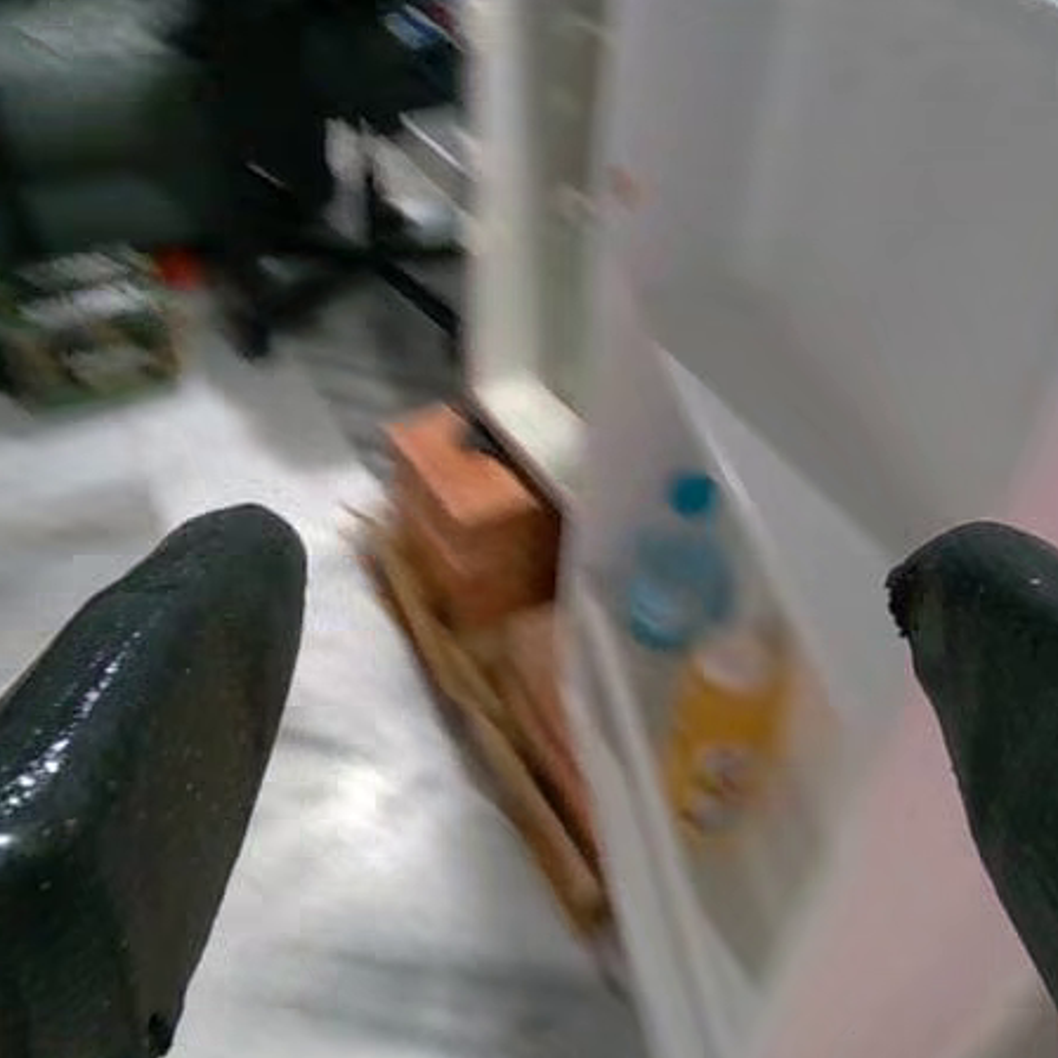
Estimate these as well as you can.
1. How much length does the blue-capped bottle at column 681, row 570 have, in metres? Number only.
0.106
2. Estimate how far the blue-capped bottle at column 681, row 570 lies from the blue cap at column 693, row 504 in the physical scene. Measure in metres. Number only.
0.044
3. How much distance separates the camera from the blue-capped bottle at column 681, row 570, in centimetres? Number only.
56.1
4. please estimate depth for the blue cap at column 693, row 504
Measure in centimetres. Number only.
53.9
